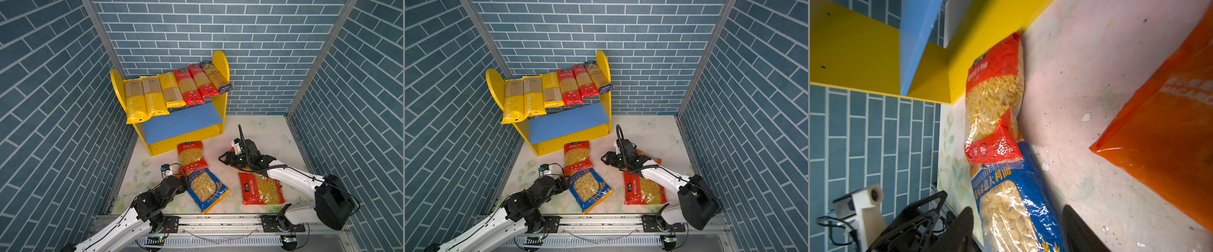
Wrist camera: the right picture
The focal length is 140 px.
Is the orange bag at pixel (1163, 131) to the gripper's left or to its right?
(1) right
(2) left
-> (1)
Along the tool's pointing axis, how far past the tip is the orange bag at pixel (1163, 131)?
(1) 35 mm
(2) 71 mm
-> (1)
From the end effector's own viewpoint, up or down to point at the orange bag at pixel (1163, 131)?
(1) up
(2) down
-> (1)
